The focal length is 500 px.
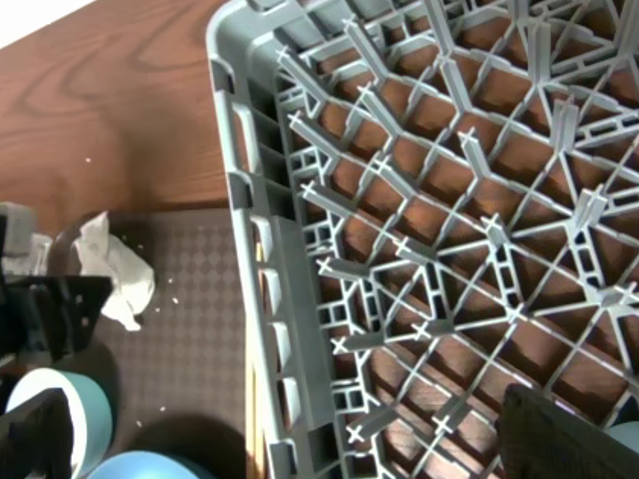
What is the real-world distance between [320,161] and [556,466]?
35.6 centimetres

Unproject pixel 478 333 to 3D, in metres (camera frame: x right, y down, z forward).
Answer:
(0.112, 0.067, 0.358)

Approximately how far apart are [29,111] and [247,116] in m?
0.402

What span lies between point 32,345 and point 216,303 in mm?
156

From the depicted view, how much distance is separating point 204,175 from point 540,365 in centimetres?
33.8

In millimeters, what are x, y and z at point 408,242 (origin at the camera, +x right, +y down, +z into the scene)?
(54, 2, 307)

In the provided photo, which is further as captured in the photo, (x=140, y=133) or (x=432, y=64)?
(x=140, y=133)

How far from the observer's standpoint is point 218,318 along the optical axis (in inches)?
17.87

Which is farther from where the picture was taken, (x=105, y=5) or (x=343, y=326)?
(x=105, y=5)

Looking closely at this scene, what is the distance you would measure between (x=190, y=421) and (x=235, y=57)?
0.326 m

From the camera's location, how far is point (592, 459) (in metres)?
0.071

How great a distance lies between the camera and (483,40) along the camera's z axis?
386 millimetres

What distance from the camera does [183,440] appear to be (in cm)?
45.1

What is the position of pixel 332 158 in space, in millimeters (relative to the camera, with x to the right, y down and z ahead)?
(10, -67, 412)

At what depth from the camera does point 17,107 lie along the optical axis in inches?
24.95

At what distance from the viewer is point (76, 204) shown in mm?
560

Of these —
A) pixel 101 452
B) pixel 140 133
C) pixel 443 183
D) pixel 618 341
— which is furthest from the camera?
pixel 140 133

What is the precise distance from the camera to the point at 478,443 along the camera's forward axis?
13.83 inches

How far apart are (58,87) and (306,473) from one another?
0.547m

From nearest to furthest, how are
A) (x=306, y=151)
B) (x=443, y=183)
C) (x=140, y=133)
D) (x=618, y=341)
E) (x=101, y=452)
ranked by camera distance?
(x=618, y=341) → (x=443, y=183) → (x=306, y=151) → (x=101, y=452) → (x=140, y=133)

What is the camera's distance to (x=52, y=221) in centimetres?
57.4

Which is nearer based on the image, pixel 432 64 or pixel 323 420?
pixel 323 420

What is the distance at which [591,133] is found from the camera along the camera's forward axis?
34.3 cm
